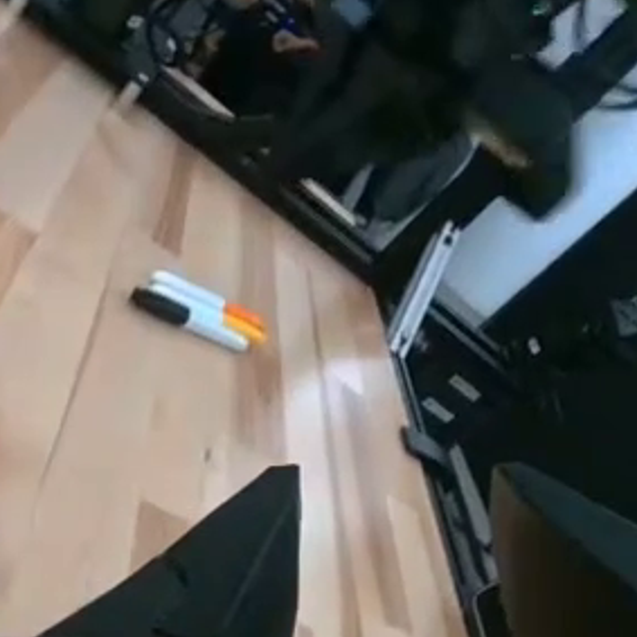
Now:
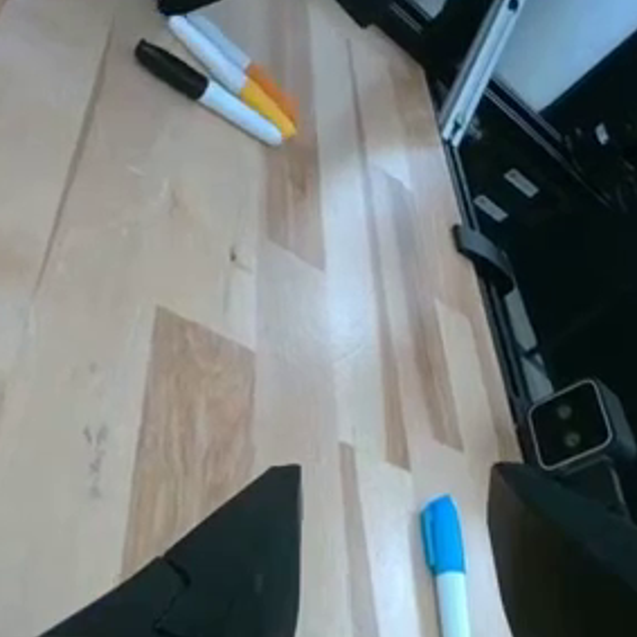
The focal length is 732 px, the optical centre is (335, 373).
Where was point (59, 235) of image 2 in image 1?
[63, 439]
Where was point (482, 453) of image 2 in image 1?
[430, 635]
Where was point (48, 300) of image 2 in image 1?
[52, 495]
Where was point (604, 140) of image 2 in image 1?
[536, 351]
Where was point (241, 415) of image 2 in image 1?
hidden
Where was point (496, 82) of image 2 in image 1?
[437, 302]
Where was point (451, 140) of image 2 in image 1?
[398, 352]
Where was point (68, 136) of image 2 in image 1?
[74, 356]
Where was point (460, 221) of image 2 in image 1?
[407, 423]
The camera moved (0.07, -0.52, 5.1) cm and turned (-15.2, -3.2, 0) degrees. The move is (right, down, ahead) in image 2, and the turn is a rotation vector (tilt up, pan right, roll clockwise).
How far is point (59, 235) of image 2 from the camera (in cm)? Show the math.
In image 1: (63, 439)
Lens distortion: small
Without the rotation = (63, 439) rotated by (15.2, 3.2, 0) degrees = (106, 244)
Shift in x = 106 - 59 = 47 px
Pixels from centre = 106 - 335 = -229 px
Depth = (focal length * move right - pixels from centre * move ahead) / shift = (732 * 0.07 - (-229) * 5.1) / 47 = (51.24 - (-1167.9)) / 47 = 1219.14 / 47 = 25.9 cm
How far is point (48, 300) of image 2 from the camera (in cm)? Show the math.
In image 1: (52, 495)
Lens distortion: small
Without the rotation = (52, 495) rotated by (15.2, 3.2, 0) degrees = (100, 299)
Shift in x = 100 - 48 = 52 px
Pixels from centre = 100 - 335 = -235 px
Depth = (focal length * move right - pixels from centre * move ahead) / shift = (732 * 0.07 - (-235) * 5.1) / 52 = (51.24 - (-1198.5)) / 52 = 1249.74 / 52 = 24.0 cm
